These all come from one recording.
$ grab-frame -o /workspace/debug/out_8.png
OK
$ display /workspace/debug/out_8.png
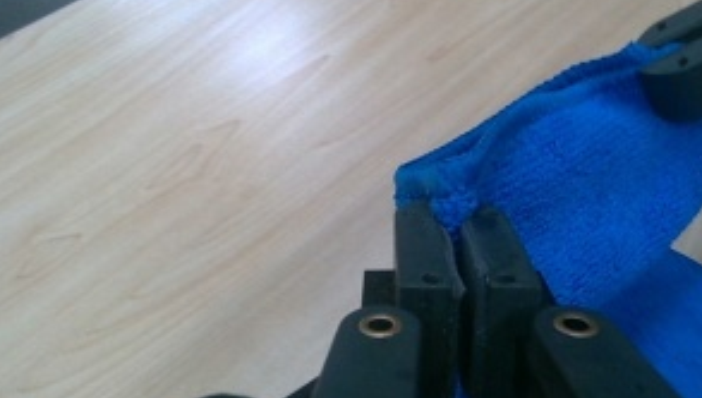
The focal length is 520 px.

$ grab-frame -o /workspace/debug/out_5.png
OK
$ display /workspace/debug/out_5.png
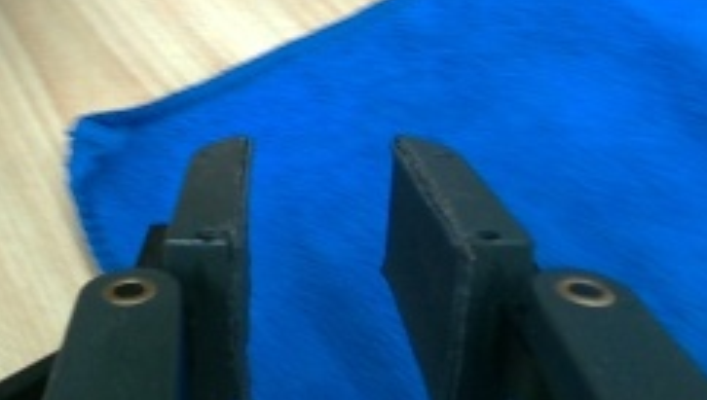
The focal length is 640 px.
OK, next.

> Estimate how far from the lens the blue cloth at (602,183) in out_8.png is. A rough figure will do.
~12 centimetres.
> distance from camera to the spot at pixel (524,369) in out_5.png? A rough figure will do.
~7 centimetres.
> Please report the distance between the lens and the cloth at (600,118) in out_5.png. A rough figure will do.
~17 centimetres.
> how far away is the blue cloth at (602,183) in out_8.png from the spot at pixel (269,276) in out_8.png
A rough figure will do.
~16 centimetres.
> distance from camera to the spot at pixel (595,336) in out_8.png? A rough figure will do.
~6 centimetres.
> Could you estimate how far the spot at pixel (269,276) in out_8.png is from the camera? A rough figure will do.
~24 centimetres.
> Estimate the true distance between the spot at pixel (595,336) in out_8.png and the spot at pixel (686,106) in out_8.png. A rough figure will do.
~11 centimetres.
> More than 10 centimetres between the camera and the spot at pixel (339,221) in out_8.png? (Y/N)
Y.
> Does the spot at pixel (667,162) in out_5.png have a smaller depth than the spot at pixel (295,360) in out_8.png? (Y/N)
Y.
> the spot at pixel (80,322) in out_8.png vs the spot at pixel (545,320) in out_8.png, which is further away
The spot at pixel (80,322) in out_8.png.
